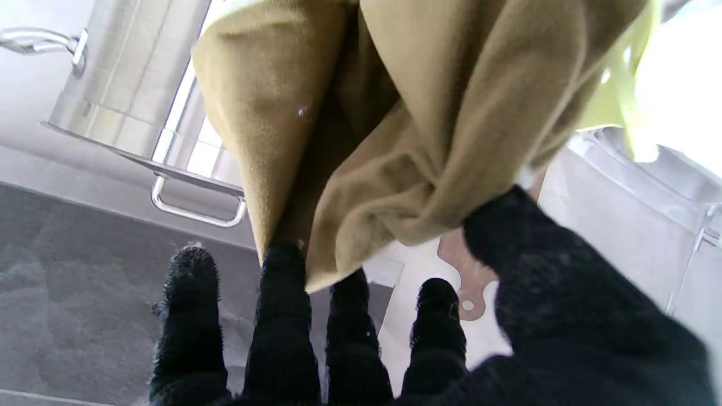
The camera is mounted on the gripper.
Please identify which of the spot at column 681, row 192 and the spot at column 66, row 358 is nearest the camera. It looks like the spot at column 66, row 358 is nearer.
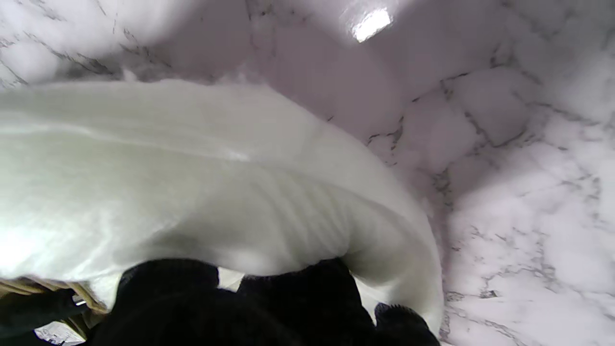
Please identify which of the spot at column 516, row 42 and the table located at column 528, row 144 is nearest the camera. It looks like the spot at column 516, row 42 is nearer.
